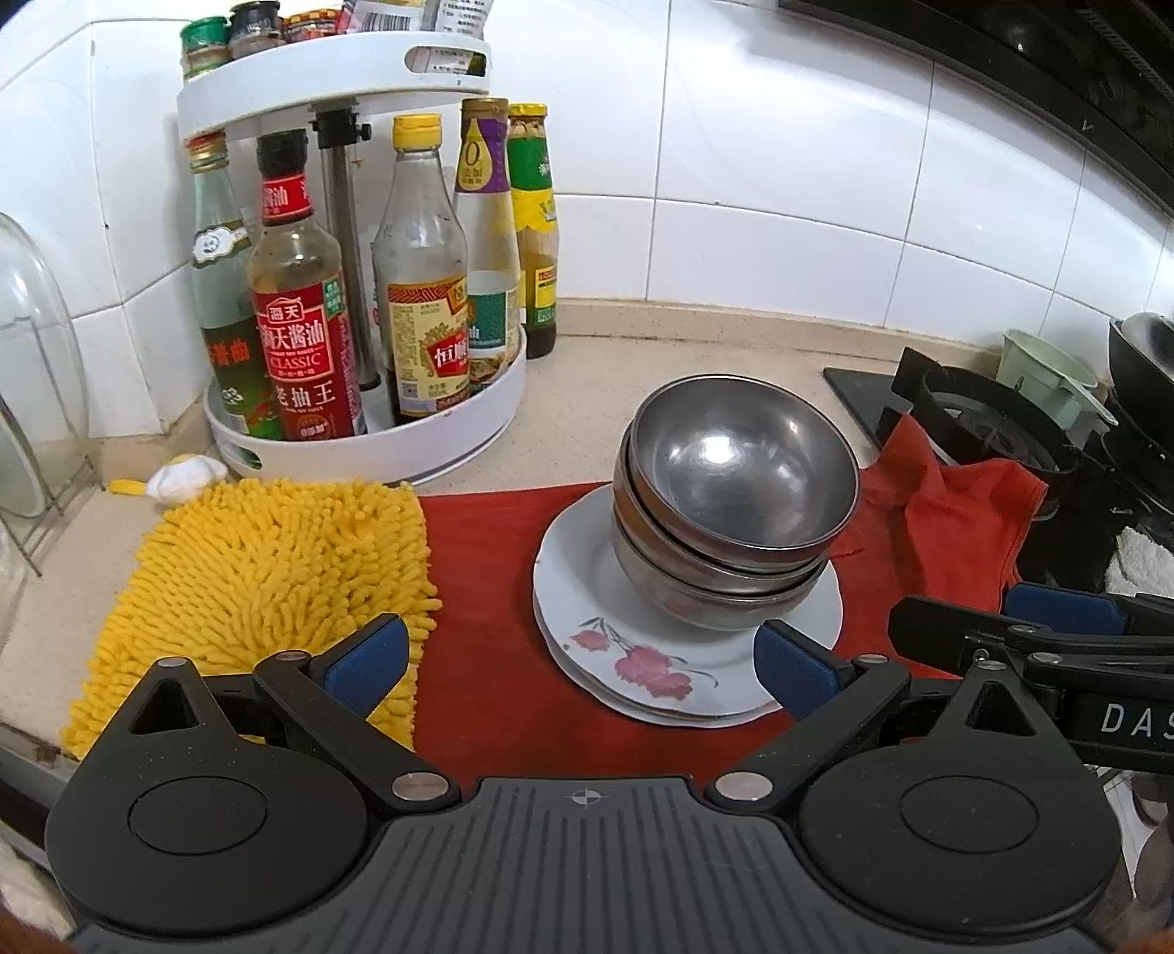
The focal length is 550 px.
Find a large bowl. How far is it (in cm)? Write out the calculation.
Location: (735, 465)
Edge pixels: (634, 417), (846, 523)
Size in pixels = √((846 - 634)² + (523 - 417)²) = 237 px
Physical size ≈ 11.0 cm
Depth = focal length · physical size / size in pixels = 550 · 11.0 / 237 = 25.5 cm
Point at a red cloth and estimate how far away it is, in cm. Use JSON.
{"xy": [935, 531], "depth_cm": 35.5}
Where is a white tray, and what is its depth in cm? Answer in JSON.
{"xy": [271, 91], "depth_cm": 21.4}
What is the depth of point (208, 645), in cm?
26.1
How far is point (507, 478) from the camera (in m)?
0.416
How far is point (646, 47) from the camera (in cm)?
41.8
